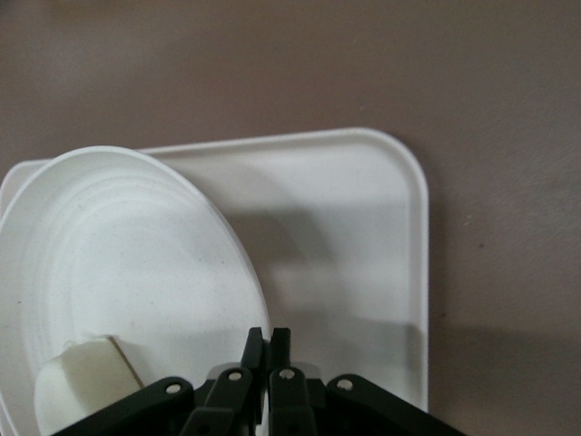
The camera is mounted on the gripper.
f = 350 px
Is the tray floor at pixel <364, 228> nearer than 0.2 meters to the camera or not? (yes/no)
yes
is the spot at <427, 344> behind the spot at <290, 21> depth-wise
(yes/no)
no
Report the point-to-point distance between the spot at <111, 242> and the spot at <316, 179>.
0.131 meters
